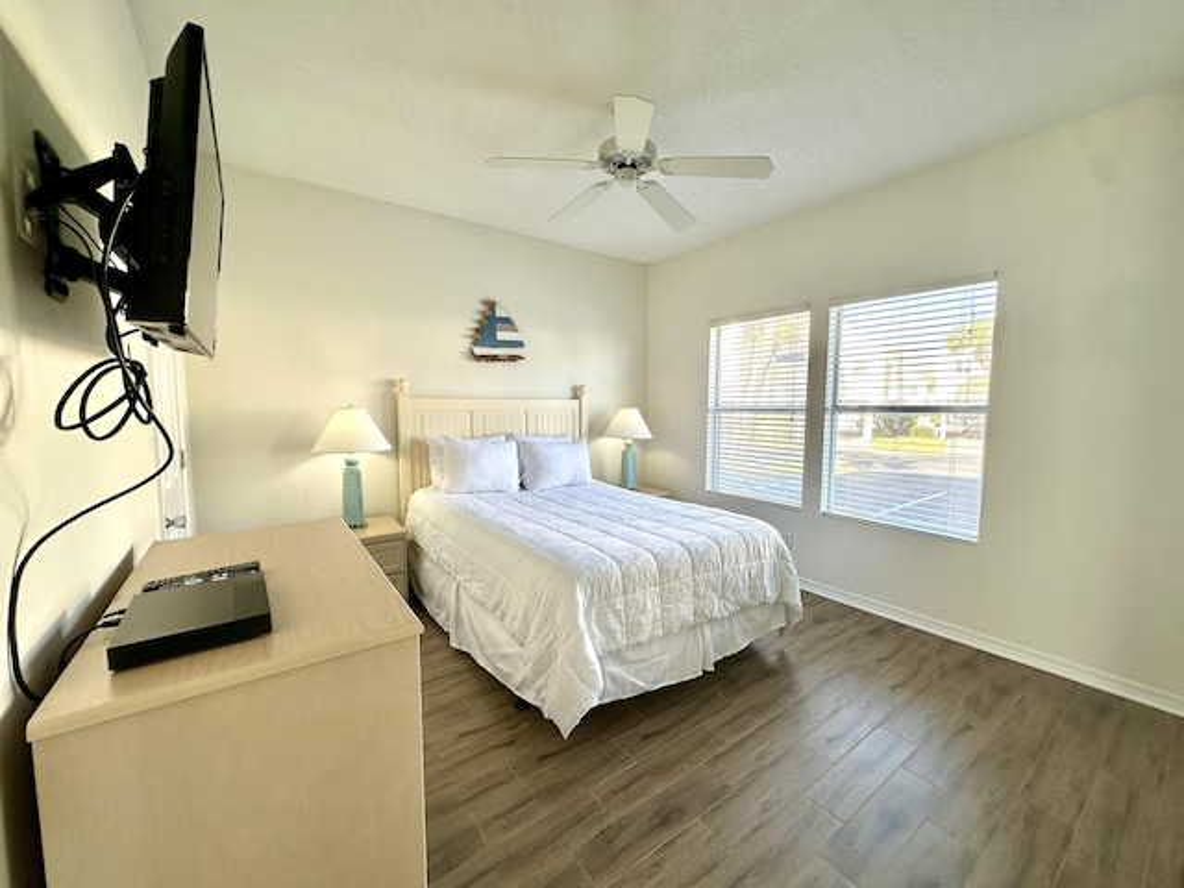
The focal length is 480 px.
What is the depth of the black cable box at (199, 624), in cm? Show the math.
Opposite edges: (106, 650), (270, 609)
Real size ≈ 29.5 cm
Size in the image = √((270 - 106)² + (650 - 609)²) = 169 px
Depth = focal length × real size / size in the image = 480 × 29.5 / 169 = 83.8 cm
